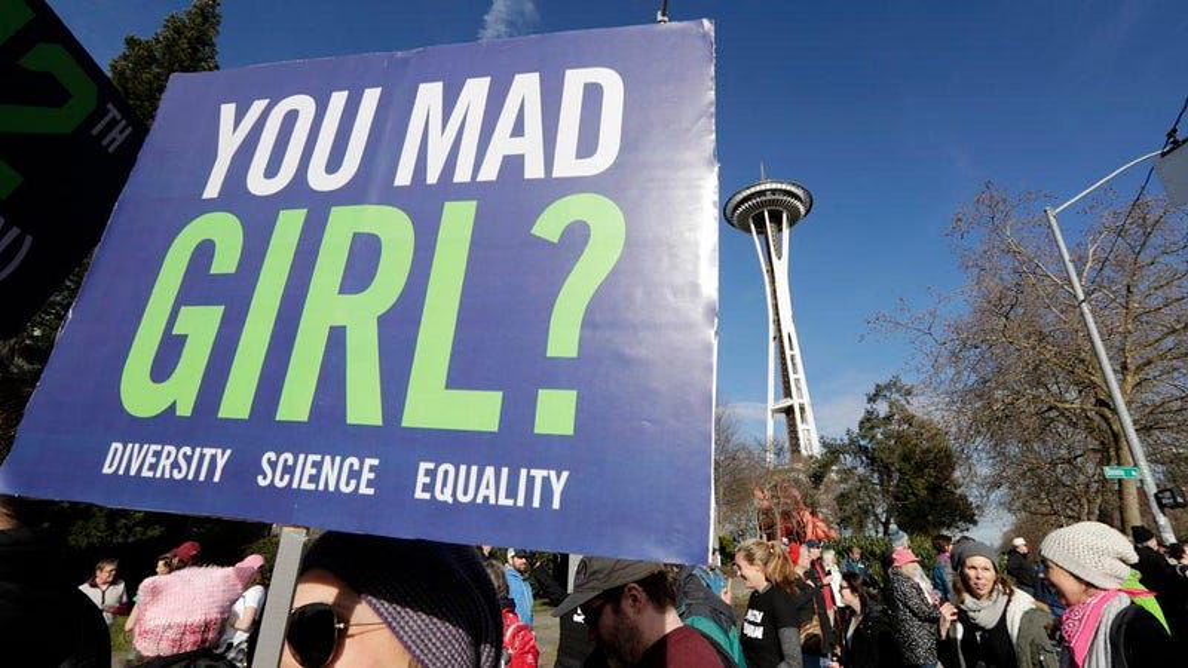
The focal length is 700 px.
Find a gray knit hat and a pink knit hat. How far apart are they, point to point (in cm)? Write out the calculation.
Gray knit hat: at (1092, 552), depth ≈ 161.5 cm
Pink knit hat: at (186, 607), depth ≈ 155.8 cm
Difference in the image plane ≈ 205.0 cm
Depth difference = 161.5 − 155.8 = 5.7 cm
Total distance = √(difference in the image plane² + depth difference²) = √(205.0² + 5.7²) = 205.1 cm
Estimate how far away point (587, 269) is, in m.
1.036
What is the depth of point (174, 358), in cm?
111.0
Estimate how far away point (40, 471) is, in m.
1.086
